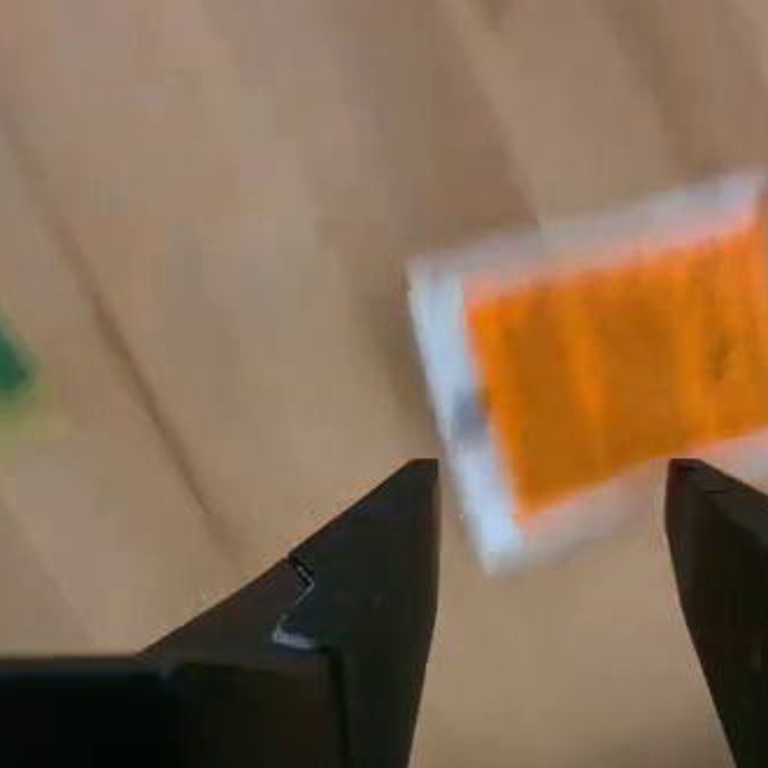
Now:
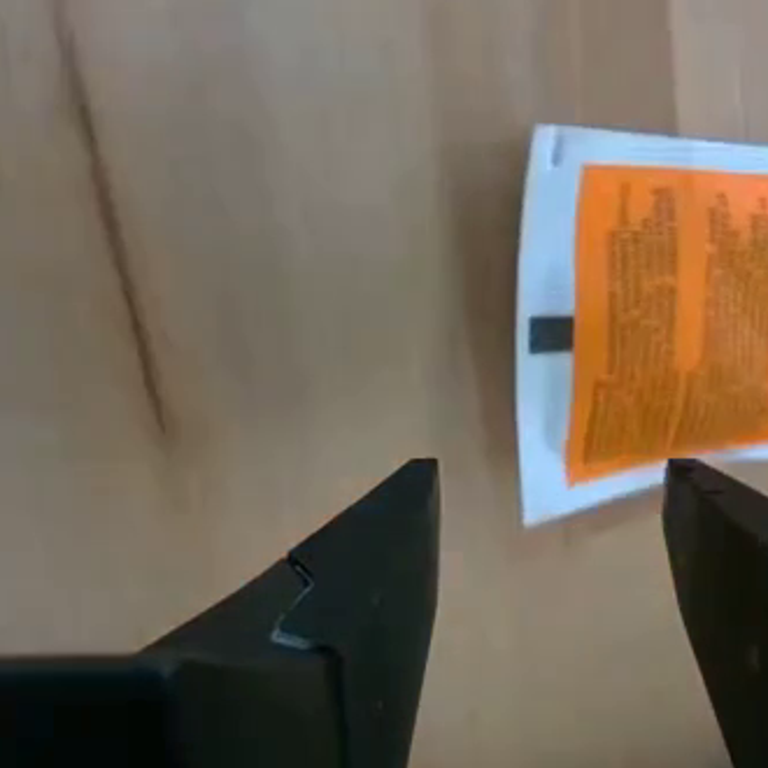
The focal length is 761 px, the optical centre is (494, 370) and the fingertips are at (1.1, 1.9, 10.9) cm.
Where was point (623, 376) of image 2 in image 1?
[545, 422]
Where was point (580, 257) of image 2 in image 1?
[478, 343]
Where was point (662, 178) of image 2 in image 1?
[532, 267]
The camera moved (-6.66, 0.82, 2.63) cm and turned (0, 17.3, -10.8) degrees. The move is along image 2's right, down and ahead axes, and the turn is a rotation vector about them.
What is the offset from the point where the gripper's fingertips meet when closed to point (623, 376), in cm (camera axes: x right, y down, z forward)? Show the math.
In image 1: (545, 422)
Lens distortion: small
Without the rotation = (545, 422) rotated by (0, -17.3, 10.8) degrees = (302, 410)
Parallax in x = 302 - 623 = -321 px
Pixels from centre = 302 - 494 = -192 px
Depth = (focal length × move right - pixels from centre × move ahead) / parallax = (761 × (-6.66) - (-192) × 2.63) / (-321) = (-5068.26 - (-504.96)) / (-321) = -4563.3 / (-321) = 14.2 cm
Right of the camera = (x - centre x) × depth / focal length = (623 - 494) × 14.2 / 761 = 2.4 cm
Down from the camera = (y - centre y) × depth / focal length = (376 - 370) × 14.2 / 761 = 0.1 cm
Offset = (right, down, depth) - fingertips = (2.4, 0.1, 14.2) - (1.1, 1.9, 10.9) = (1.3, -1.8, 3.3) cm
Between the fingers? no
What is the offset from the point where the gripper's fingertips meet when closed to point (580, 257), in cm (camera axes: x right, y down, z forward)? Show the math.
In image 1: (478, 343)
Lens distortion: small
Without the rotation = (478, 343) rotated by (0, -17.3, 10.8) degrees = (247, 316)
Parallax in x = 247 - 580 = -333 px
Pixels from centre = 247 - 494 = -247 px
Depth = (focal length × move right - pixels from centre × move ahead) / parallax = (761 × (-6.66) - (-247) × 2.63) / (-333) = (-5068.26 - (-649.61)) / (-333) = -4418.65 / (-333) = 13.3 cm
Right of the camera = (x - centre x) × depth / focal length = (580 - 494) × 13.3 / 761 = 1.5 cm
Down from the camera = (y - centre y) × depth / focal length = (257 - 370) × 13.3 / 761 = -2.0 cm
Offset = (right, down, depth) - fingertips = (1.5, -2.0, 13.3) - (1.1, 1.9, 10.9) = (0.4, -3.9, 2.4) cm
Between the fingers? no
